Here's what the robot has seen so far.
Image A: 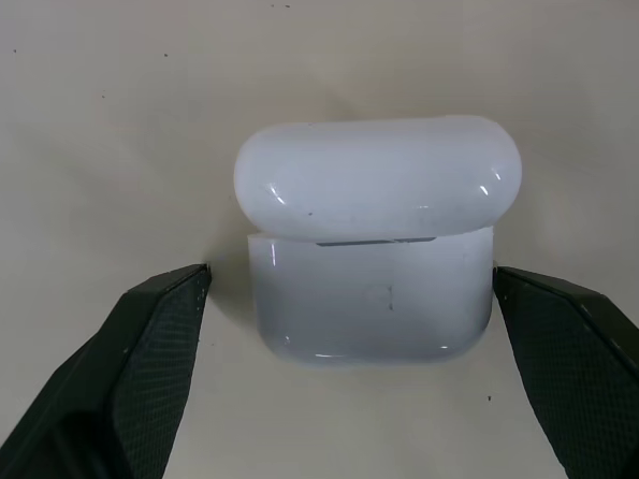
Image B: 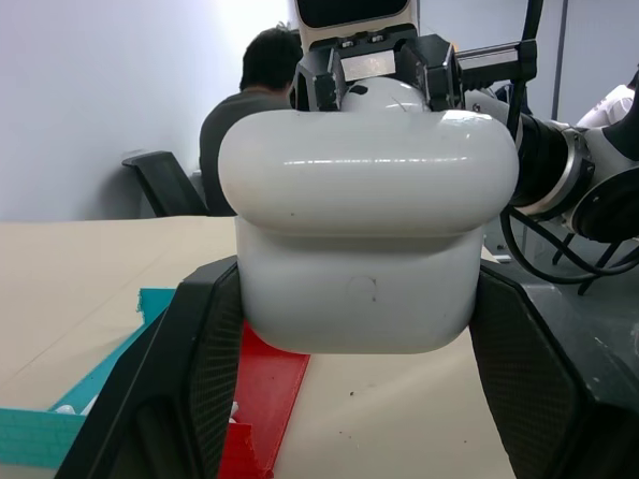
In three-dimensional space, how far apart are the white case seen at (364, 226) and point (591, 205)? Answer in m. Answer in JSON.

{"estimate_m": 0.267}

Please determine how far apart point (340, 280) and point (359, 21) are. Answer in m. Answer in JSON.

{"estimate_m": 0.124}

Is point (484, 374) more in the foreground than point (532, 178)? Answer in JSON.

{"estimate": true}

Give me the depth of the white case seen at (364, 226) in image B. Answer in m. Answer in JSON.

{"estimate_m": 0.075}

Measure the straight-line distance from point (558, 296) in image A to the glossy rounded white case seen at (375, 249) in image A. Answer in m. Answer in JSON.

{"estimate_m": 0.033}

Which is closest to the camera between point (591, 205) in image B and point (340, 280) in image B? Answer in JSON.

{"estimate": "point (340, 280) in image B"}

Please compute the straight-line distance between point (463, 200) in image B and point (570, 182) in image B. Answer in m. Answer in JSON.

{"estimate_m": 0.245}

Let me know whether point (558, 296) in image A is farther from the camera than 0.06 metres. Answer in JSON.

{"estimate": true}

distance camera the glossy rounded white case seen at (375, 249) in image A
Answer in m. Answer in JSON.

{"estimate_m": 0.081}

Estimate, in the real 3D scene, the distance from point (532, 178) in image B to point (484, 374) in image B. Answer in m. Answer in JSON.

{"estimate_m": 0.221}

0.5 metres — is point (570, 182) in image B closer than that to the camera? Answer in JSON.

{"estimate": true}

